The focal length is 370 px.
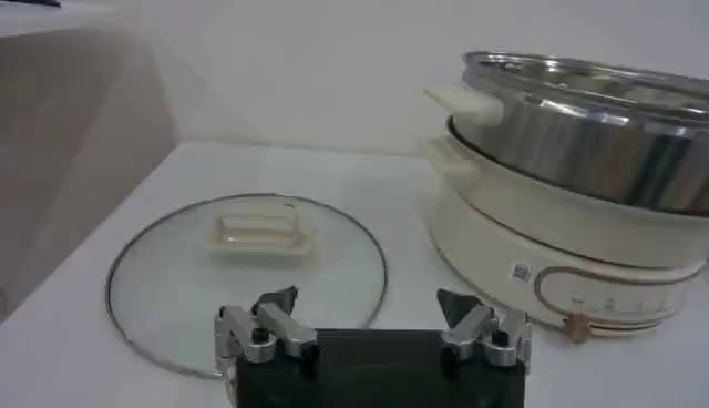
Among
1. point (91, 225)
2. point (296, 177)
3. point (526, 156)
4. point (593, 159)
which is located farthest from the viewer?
point (91, 225)

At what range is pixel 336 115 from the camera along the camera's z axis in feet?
2.179

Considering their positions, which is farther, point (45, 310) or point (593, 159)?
point (45, 310)

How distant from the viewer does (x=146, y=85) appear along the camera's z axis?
631 mm

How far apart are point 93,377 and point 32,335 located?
0.077m

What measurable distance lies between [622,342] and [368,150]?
479mm

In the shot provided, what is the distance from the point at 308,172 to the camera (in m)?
0.614

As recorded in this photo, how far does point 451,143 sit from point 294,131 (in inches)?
14.32

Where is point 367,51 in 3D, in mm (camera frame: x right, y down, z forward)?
(25, -255, 610)

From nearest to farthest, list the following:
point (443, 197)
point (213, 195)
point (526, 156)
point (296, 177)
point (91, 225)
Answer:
point (526, 156) < point (443, 197) < point (213, 195) < point (296, 177) < point (91, 225)

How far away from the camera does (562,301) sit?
0.341 meters

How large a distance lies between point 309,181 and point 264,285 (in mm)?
244

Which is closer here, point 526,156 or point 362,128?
point 526,156

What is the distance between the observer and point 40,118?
25.73 inches

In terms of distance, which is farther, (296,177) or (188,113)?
(188,113)

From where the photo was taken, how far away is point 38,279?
2.717 feet

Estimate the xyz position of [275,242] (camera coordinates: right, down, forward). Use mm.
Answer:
(-82, 40, 389)

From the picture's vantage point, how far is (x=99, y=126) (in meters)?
0.665

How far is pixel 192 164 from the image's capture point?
60.1cm

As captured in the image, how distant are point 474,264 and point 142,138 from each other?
626 mm

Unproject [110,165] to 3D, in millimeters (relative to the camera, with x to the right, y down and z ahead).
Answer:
(-469, -75, 704)

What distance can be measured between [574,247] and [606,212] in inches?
1.67

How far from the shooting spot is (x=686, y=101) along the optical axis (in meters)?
0.414
